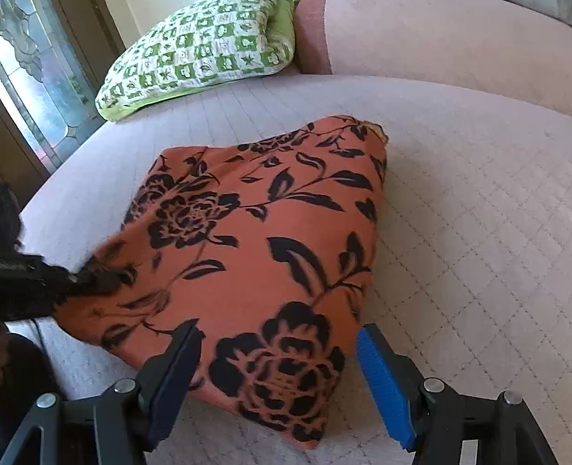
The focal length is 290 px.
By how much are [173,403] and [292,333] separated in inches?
2.68

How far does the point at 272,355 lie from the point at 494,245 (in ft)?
0.628

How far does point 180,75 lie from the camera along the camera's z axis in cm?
51.5

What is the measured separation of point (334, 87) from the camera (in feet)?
1.373

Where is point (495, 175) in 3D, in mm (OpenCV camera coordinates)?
(218, -62, 244)

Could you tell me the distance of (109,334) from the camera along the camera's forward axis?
0.158 meters

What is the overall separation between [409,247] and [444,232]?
0.035m

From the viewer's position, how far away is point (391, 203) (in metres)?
0.242

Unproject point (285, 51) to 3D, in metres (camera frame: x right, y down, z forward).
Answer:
(0.002, -0.351, 0.492)

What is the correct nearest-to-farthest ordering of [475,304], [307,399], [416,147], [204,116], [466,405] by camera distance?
[466,405] < [307,399] < [475,304] < [416,147] < [204,116]

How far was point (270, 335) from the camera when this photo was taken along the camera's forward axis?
132mm

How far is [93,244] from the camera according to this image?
0.972 feet

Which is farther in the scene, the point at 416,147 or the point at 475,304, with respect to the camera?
the point at 416,147

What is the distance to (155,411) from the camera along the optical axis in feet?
0.208

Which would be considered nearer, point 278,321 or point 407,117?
point 278,321

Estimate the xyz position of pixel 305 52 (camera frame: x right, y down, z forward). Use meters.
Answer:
(0.046, -0.392, 0.553)

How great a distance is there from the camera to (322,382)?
12.4 centimetres

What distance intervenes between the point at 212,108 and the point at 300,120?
0.583 ft

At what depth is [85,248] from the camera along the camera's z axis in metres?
0.296

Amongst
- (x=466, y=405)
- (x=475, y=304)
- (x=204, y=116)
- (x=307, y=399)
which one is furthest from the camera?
(x=204, y=116)

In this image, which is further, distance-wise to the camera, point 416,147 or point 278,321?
point 416,147

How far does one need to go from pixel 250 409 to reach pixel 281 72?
0.559 meters

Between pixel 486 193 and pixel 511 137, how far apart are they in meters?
0.143
